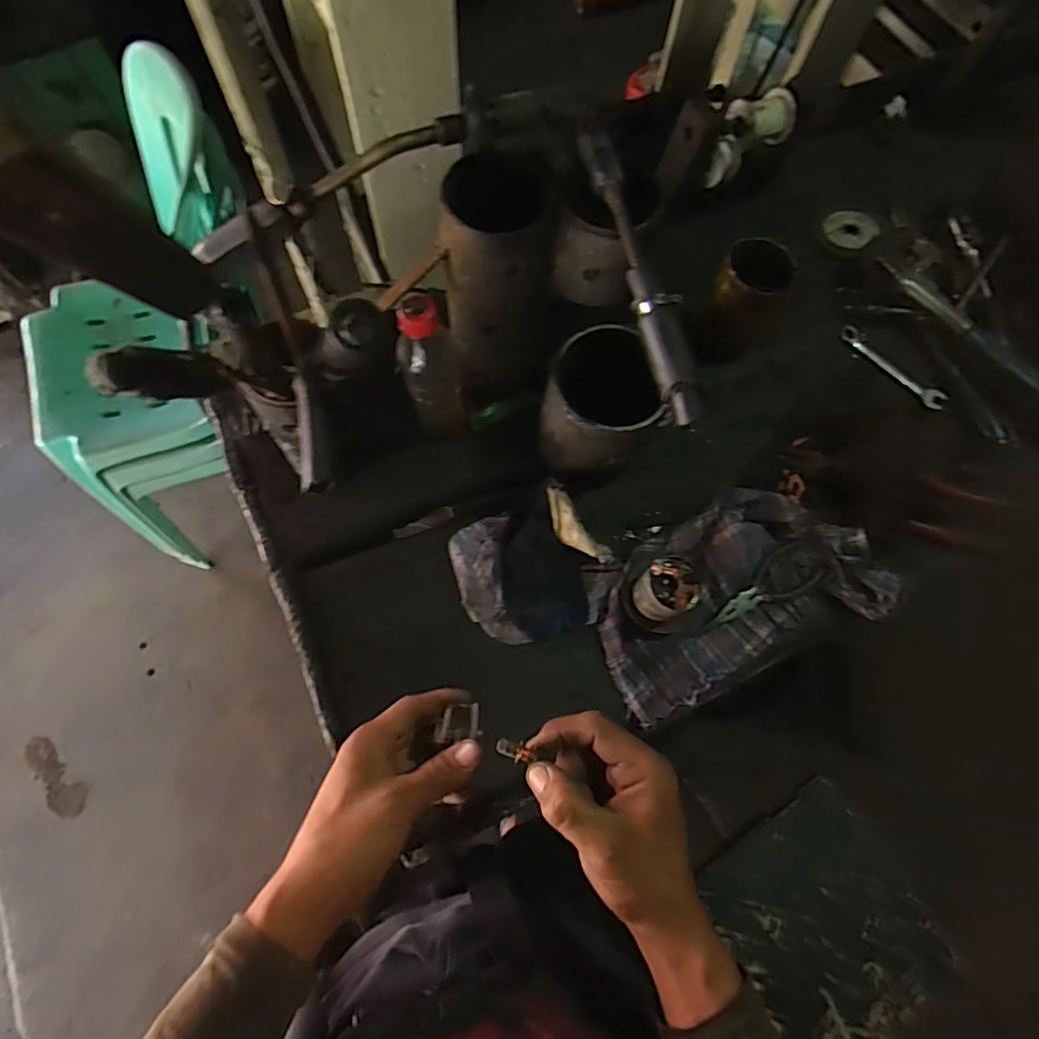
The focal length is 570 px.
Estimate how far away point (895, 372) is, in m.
0.68
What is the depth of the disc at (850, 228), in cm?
73.7
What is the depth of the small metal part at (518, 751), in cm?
34.8
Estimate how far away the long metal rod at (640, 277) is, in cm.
41.3
